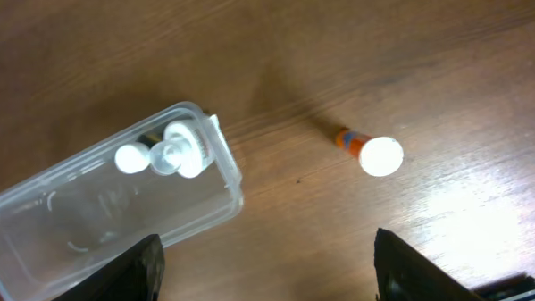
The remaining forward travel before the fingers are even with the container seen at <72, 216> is 27.6 centimetres.
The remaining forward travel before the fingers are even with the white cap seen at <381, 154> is 15.4 centimetres.
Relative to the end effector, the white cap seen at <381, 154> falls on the right.
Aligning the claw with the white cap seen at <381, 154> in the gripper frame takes 10.7 centimetres right and 4.1 centimetres down.
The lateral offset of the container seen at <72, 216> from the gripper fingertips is 28.1 centimetres left.
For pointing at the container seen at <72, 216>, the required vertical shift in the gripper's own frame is down.
